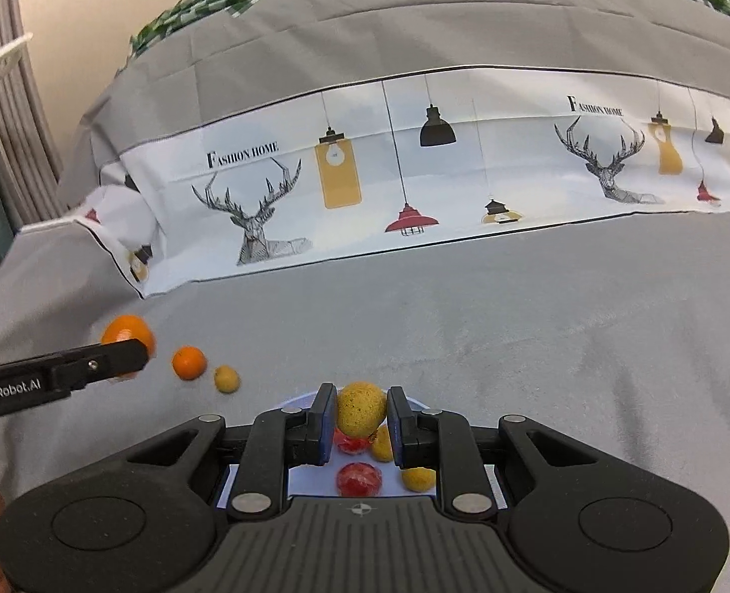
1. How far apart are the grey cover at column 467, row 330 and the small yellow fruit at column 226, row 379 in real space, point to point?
0.25 metres
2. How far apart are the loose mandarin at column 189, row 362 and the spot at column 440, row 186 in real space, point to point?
0.44 metres
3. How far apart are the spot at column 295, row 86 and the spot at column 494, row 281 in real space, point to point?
0.44 metres
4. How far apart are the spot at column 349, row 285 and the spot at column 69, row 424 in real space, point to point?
0.40 metres
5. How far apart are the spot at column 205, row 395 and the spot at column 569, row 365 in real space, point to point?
0.36 metres
